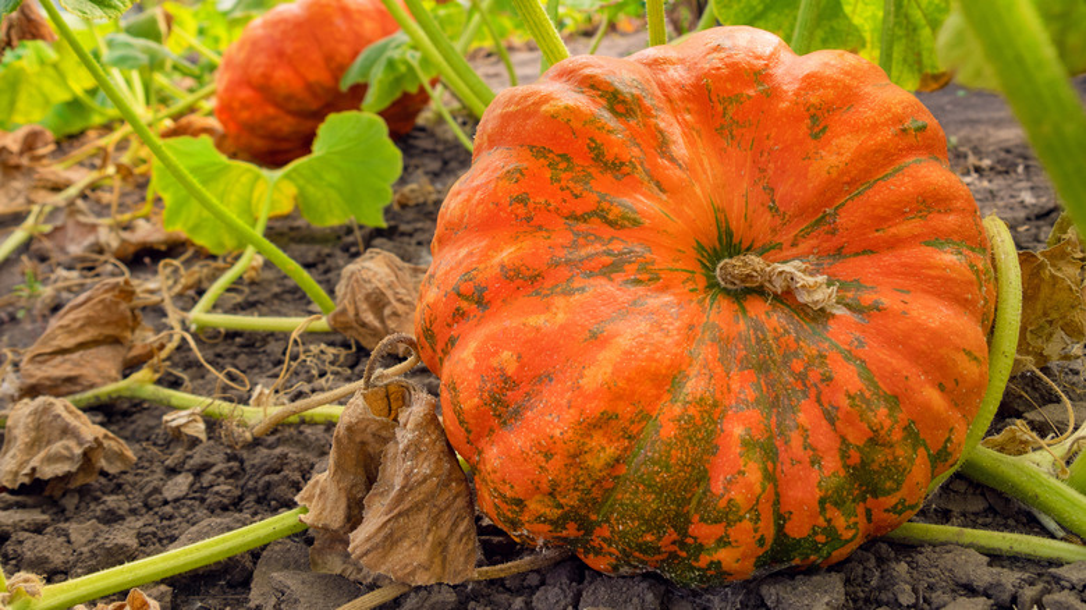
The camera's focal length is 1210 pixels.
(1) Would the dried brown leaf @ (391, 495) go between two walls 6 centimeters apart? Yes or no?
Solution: No
